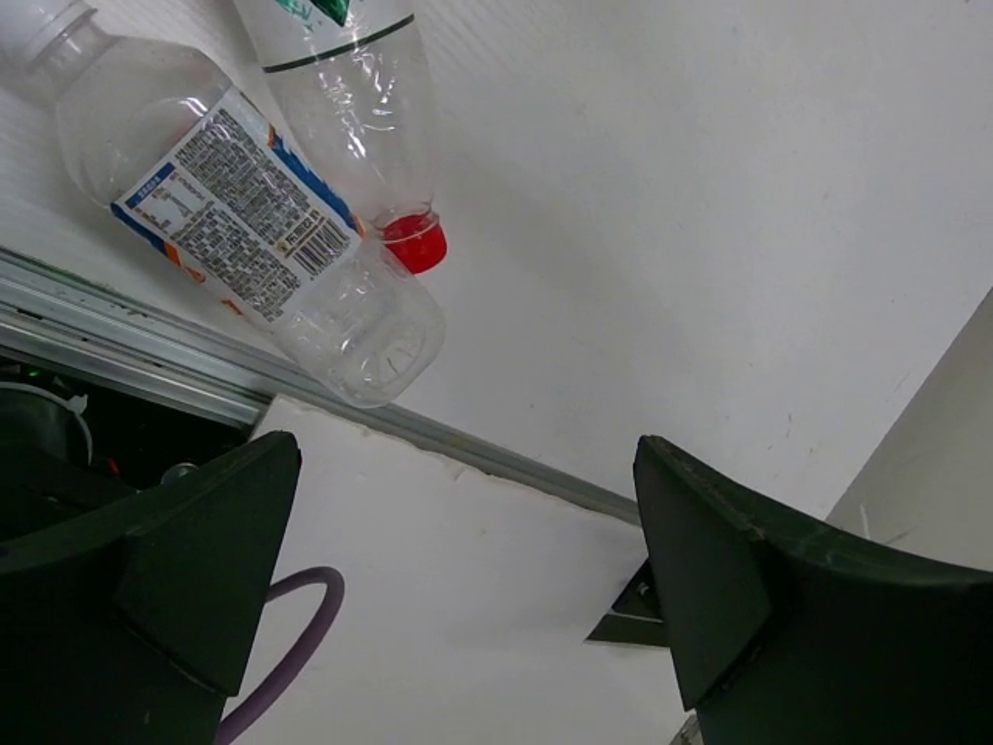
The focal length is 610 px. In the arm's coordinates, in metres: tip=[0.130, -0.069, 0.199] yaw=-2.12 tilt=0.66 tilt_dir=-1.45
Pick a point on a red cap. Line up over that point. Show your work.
Red cap: pixel (415, 242)
Spot straight below the gripper: (308, 292)
Gap right in the image ≈ 0.058 m
Gap up in the image ≈ 0.006 m
Image right, in the arm's axes = (cos(yaw), sin(yaw)) = (cos(-2.12), sin(-2.12)) = (-0.522, -0.853)
Image up, in the arm's axes = (-sin(yaw), cos(yaw)) = (0.853, -0.522)
Move = gap right × image right + gap up × image up = 0.058 × (-0.522, -0.853) + 0.006 × (0.853, -0.522) = (-0.025, -0.053) m
Target = tip + move = (0.130, -0.069) + (-0.025, -0.053) = (0.105, -0.122) m
Length of the move = √((-0.025)² + (-0.053)²) = 0.059 m
Lined up to begin with (within 0.02 m)? 0.059 ≥ 0.02, so no
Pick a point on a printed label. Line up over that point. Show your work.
Printed label: pixel (233, 202)
Spot straight below the gripper: (308, 292)
Gap right in the image ≈ -0.022 m
Gap up in the image ≈ 0.038 m
Image right, in the arm's axes = (cos(yaw), sin(yaw)) = (cos(-2.12), sin(-2.12)) = (-0.522, -0.853)
Image up, in the arm's axes = (-sin(yaw), cos(yaw)) = (0.853, -0.522)
Move = gap right × image right + gap up × image up = -0.022 × (-0.522, -0.853) + 0.038 × (0.853, -0.522) = (0.044, -0.001) m
Target = tip + move = (0.130, -0.069) + (0.044, -0.001) = (0.174, -0.070) m
Length of the move = √(0.044² + (-0.001)²) = 0.044 m
Lined up to begin with (within 0.02 m)? 0.044 ≥ 0.02, so no
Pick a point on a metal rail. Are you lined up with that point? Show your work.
Metal rail: pixel (472, 449)
Spot straight below the gripper: (308, 292)
Gap right in the image ≈ 0.111 m
Gap up in the image ≈ -0.154 m
Image right, in the arm's axes = (cos(yaw), sin(yaw)) = (cos(-2.12), sin(-2.12)) = (-0.522, -0.853)
Image up, in the arm's axes = (-sin(yaw), cos(yaw)) = (0.853, -0.522)
Move = gap right × image right + gap up × image up = 0.111 × (-0.522, -0.853) + (-0.154) × (0.853, -0.522) = (-0.189, -0.014) m
Target = tip + move = (0.130, -0.069) + (-0.189, -0.014) = (-0.059, -0.083) m
Length of the move = √((-0.189)² + (-0.014)²) = 0.190 m
Lined up (within 0.02 m)? 0.190 ≥ 0.02, so no
